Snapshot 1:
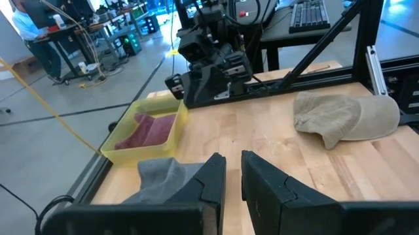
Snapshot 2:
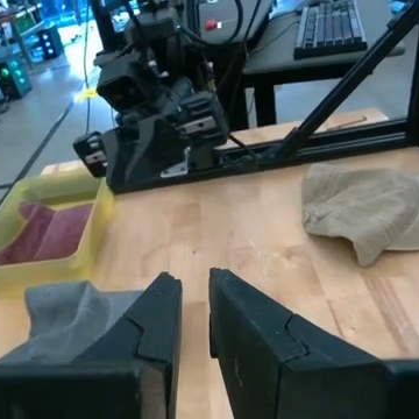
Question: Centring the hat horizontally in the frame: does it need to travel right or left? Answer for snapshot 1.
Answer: Left

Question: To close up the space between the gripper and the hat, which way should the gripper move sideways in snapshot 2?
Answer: Right

